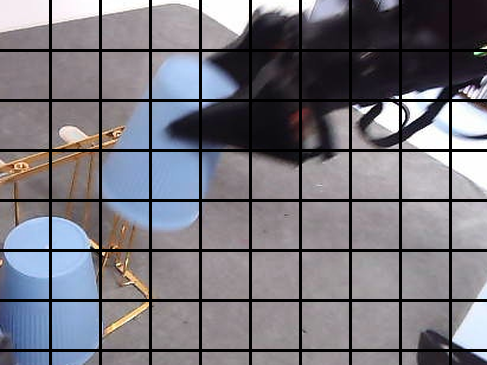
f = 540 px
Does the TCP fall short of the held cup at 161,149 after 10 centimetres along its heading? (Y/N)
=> Y
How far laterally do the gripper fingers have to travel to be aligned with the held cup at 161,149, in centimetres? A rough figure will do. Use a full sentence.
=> The side-to-side move that centers the gripper on the held cup at 161,149 is 4 centimetres to the left.
